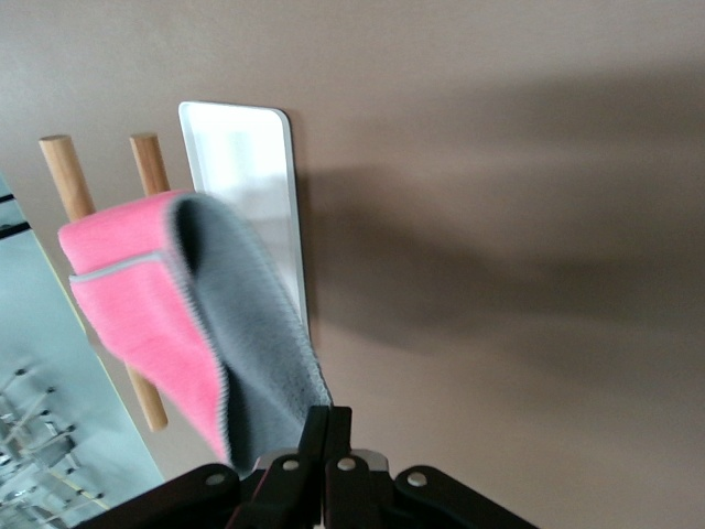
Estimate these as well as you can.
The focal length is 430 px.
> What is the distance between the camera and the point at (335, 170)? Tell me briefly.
Maybe 30.8 centimetres.
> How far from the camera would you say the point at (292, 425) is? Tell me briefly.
The camera is 19.0 centimetres from the point at (292, 425).
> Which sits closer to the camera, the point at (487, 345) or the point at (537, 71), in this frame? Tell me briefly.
The point at (537, 71) sits closer.
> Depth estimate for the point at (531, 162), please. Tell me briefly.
The camera is 24.3 centimetres from the point at (531, 162).
